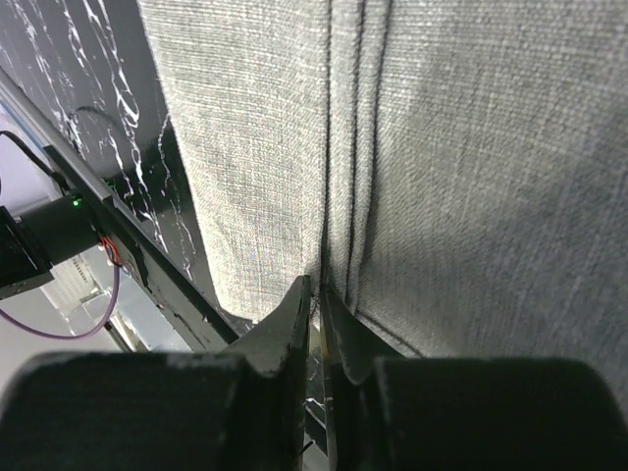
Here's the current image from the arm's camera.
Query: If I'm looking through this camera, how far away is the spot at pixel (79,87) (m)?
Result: 0.267 m
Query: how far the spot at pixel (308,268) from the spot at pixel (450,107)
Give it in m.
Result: 0.079 m
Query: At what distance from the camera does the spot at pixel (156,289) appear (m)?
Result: 0.407 m
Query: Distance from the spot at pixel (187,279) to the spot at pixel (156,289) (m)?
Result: 0.104 m
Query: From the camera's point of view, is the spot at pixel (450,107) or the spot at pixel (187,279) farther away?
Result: the spot at pixel (187,279)
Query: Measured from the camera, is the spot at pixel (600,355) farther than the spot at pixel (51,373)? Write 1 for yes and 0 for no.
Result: 1
